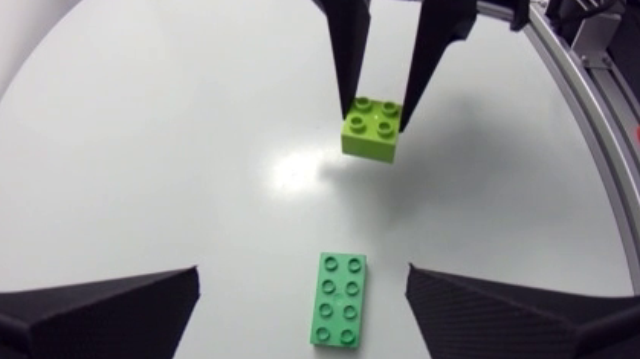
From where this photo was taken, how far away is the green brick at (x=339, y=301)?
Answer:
21.8 cm
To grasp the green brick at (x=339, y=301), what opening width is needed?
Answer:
3.1 cm
